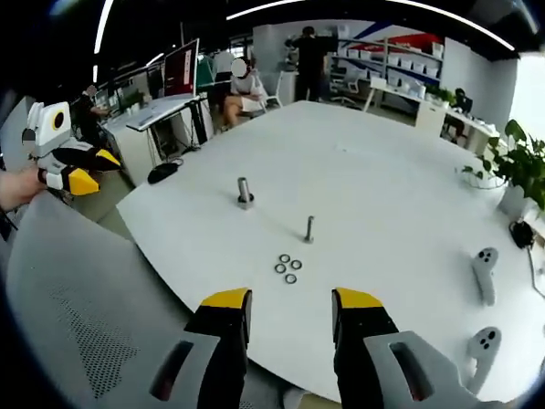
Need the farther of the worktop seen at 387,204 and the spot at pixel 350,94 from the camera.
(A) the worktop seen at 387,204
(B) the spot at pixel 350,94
B
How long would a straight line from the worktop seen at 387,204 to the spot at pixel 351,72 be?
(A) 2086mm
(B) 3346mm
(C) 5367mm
C
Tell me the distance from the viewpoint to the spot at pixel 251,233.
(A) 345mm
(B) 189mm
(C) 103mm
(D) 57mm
A
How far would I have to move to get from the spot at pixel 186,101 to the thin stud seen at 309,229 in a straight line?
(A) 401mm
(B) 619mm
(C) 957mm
B
